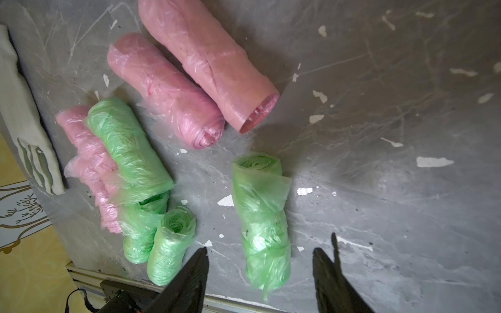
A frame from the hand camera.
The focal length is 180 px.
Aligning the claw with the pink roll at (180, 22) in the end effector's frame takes 5 cm left and 11 cm up.
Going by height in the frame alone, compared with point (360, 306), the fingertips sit higher.
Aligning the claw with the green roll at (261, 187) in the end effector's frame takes 0 cm right and 2 cm up.
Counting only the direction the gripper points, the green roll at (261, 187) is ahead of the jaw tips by 3 cm.
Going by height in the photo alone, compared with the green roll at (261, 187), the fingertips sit lower.
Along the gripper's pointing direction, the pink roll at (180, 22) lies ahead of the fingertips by 7 cm.
